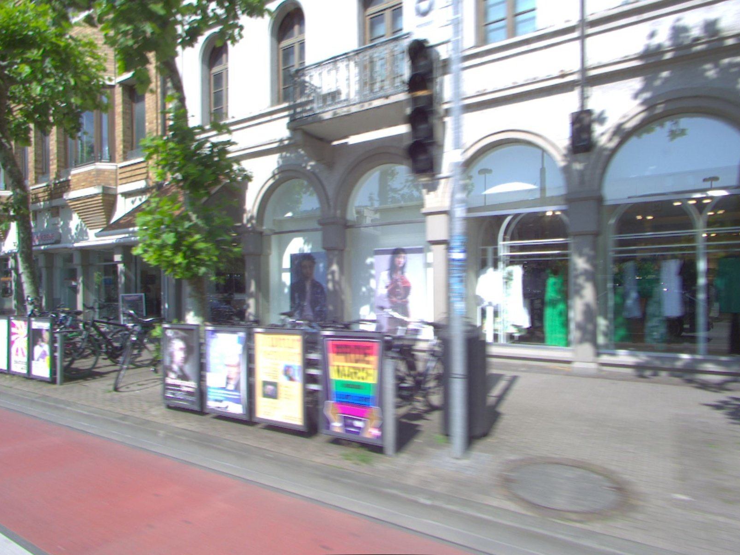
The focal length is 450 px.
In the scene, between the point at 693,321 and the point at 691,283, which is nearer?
the point at 691,283

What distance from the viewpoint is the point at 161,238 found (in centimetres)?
703

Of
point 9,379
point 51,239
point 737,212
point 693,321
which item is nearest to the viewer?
point 9,379

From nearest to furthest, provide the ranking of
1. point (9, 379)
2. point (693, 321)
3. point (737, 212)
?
point (9, 379), point (693, 321), point (737, 212)

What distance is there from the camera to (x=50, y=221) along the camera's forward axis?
16774mm

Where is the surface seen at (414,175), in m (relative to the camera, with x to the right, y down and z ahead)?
(0.38, -0.84, 3.91)

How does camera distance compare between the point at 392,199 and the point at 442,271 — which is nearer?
the point at 442,271

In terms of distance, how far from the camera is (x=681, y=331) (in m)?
8.57

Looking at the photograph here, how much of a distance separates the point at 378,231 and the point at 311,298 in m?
2.30

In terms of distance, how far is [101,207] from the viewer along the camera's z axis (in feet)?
46.9

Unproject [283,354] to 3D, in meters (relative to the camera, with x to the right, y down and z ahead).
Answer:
(-0.84, 0.72, 4.43)

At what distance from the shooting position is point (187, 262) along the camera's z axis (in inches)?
270

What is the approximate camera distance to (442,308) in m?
8.40

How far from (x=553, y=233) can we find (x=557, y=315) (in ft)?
23.5

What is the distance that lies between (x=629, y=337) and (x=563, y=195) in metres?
2.73

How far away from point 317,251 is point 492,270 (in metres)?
4.27

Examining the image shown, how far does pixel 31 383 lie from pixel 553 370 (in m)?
8.35

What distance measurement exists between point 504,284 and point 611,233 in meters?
2.07

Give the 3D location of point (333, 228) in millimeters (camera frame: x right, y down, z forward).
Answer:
(-771, -1009, 9697)

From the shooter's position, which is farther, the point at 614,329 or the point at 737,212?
the point at 737,212

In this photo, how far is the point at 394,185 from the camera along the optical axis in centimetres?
961

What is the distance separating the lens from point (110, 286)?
16267 millimetres

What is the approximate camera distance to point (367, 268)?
10.5 m
